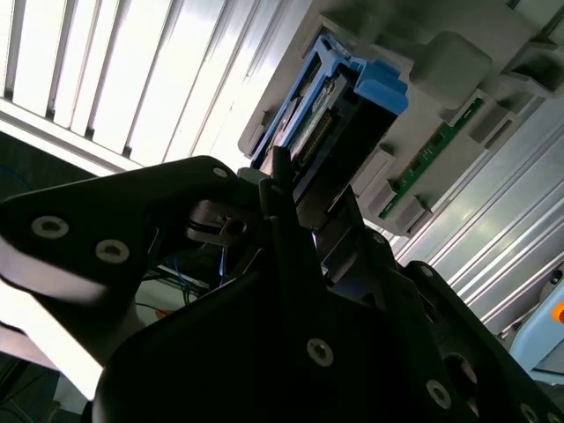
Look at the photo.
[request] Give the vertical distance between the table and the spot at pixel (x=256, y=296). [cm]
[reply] 27.0 centimeters
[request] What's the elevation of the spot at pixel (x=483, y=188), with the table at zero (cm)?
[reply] 0.0 centimeters
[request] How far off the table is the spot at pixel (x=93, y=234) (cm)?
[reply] 27.3 centimeters
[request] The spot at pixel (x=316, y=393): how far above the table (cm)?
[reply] 29.3 centimeters
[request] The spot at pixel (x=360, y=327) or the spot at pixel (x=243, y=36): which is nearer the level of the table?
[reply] the spot at pixel (x=243, y=36)
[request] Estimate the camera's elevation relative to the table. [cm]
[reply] 33.0 centimeters
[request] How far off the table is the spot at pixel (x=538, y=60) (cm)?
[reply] 2.4 centimeters
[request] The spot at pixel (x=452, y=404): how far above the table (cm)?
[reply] 28.8 centimeters
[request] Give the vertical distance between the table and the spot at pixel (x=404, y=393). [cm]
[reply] 28.7 centimeters
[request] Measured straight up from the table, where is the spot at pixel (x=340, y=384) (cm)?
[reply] 28.9 centimeters
